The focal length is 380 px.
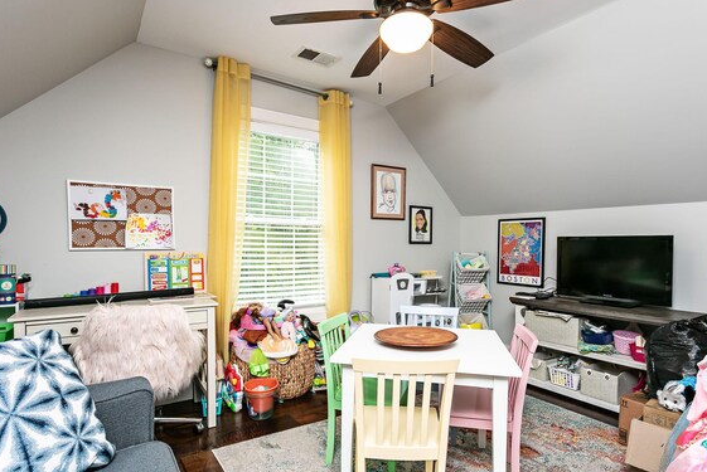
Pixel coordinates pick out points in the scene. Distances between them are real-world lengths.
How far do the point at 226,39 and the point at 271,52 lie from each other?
334 mm

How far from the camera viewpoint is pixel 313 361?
3156 millimetres

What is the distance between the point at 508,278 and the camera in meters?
4.13

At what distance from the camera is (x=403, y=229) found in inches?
167

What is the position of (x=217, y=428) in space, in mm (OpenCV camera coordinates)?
(-911, 1292, 2566)

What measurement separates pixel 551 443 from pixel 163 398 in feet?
7.77

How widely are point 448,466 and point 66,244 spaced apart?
281 cm

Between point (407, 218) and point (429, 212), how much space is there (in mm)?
321

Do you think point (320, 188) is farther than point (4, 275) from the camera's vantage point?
Yes

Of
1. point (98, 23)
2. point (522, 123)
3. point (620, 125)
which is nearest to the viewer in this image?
point (98, 23)

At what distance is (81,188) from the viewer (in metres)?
2.66

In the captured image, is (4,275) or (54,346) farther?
(4,275)

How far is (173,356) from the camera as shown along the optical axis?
2.22 metres

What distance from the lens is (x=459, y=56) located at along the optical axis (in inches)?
87.5

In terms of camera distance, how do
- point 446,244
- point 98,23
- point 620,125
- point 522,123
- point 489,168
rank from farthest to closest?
point 446,244
point 489,168
point 522,123
point 620,125
point 98,23

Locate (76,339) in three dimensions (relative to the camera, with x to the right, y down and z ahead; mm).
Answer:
(-1614, 603, 2238)

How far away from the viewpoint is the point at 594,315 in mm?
2864

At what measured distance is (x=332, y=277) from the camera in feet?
11.9

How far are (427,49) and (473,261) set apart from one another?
92.1 inches

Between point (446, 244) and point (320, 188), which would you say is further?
point (446, 244)

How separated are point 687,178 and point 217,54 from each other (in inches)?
143

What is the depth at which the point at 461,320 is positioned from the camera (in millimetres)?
4077

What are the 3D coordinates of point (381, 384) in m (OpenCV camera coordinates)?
(0.11, 0.59, 1.51)
